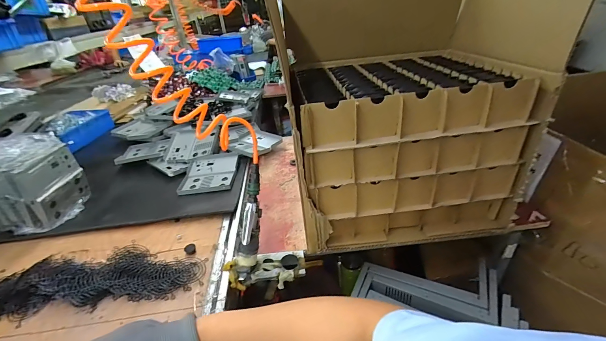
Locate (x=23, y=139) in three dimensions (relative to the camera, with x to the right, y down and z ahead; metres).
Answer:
(-0.706, -0.077, 0.715)

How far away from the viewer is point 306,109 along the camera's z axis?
0.450m

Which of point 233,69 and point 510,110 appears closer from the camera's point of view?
point 510,110

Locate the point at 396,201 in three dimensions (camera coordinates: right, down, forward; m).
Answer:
(0.181, 0.061, 0.549)

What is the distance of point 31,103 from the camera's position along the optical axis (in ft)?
5.790

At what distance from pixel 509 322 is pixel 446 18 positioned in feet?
2.235

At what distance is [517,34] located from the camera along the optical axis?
1.645 feet

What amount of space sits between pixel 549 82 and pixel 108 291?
0.836 m

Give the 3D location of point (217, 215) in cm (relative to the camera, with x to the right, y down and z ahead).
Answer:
(-21.4, 11.3, 71.2)

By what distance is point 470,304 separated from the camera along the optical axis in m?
0.620

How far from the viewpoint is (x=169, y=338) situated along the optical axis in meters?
0.288

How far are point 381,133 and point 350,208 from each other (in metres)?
0.155

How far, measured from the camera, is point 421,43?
0.770m

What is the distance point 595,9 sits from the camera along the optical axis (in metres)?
1.633

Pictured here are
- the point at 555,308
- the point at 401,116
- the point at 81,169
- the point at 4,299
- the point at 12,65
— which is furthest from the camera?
the point at 12,65

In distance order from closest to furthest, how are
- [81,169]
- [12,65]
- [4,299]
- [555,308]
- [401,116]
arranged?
1. [401,116]
2. [4,299]
3. [555,308]
4. [81,169]
5. [12,65]

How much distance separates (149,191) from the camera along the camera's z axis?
0.834m

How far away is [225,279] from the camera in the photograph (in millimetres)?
551

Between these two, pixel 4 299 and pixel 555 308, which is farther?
pixel 555 308

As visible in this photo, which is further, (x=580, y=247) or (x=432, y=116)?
(x=580, y=247)

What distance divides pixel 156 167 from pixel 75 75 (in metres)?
2.036

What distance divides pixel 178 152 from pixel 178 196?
22.7 centimetres

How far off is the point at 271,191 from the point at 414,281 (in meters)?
0.423
